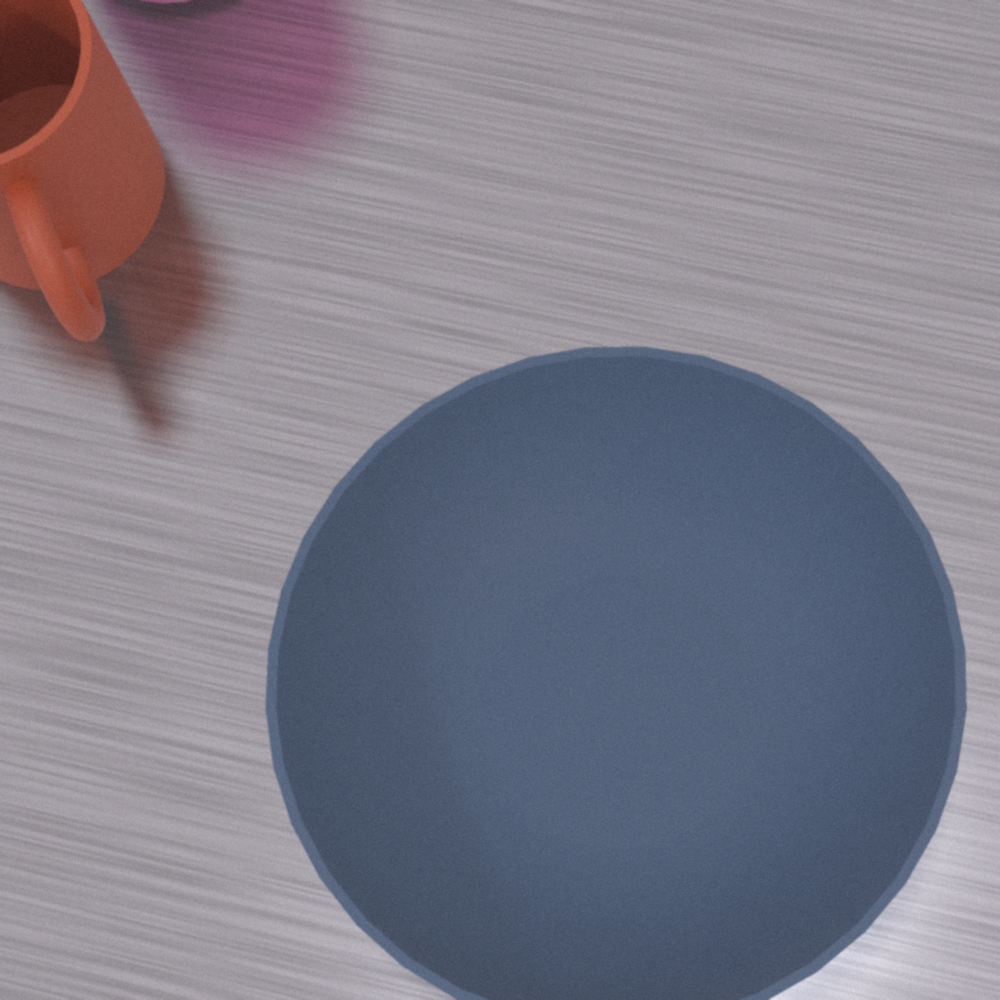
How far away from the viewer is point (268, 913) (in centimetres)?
78.9

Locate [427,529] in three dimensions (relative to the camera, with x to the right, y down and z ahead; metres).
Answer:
(-0.021, 0.009, 0.794)

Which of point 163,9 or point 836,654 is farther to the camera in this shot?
point 163,9

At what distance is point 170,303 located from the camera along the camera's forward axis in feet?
2.765

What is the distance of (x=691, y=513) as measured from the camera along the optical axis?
0.799m

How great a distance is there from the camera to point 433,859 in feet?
2.535

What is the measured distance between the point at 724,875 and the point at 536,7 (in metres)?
0.279

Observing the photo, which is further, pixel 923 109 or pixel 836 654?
pixel 923 109

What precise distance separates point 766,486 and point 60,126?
8.83 inches

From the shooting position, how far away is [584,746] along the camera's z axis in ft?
2.590

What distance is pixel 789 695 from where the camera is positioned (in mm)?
787

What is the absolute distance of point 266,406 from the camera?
2.725ft

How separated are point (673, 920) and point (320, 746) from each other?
0.110m

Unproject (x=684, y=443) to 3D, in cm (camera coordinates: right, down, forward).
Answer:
(5.3, -1.6, 79.1)

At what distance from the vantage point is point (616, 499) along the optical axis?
801 mm

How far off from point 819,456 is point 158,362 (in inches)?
8.19

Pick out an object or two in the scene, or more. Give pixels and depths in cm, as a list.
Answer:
- bowl [616,684]: 79.3 cm
